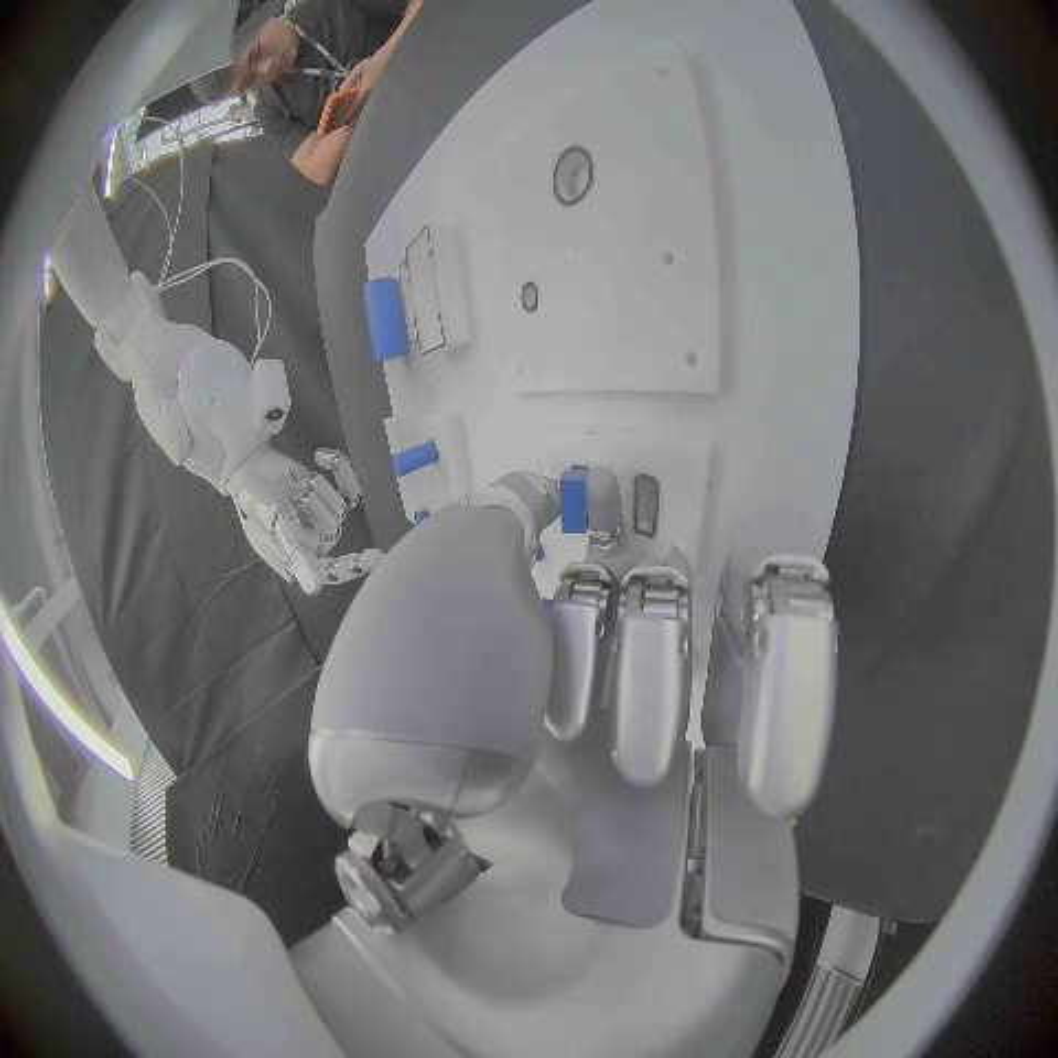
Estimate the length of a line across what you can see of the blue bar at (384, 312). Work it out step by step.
True size ≈ 6.2 cm
Opposite edges: (379, 278), (391, 359)
Apparent size = √((391 − 379)² + (359 − 278)²) = 82 px
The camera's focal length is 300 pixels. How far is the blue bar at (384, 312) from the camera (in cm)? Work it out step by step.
Depth = focal length × true size / apparent size = 300 × 6.2 / 82 = 22.7 cm
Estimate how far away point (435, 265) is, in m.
0.157
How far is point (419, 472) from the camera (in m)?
0.276
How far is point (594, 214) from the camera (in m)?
0.096
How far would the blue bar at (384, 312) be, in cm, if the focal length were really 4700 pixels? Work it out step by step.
Depth = focal length × true size / apparent size = 4700 × 6.2 / 82 = 355.4 cm
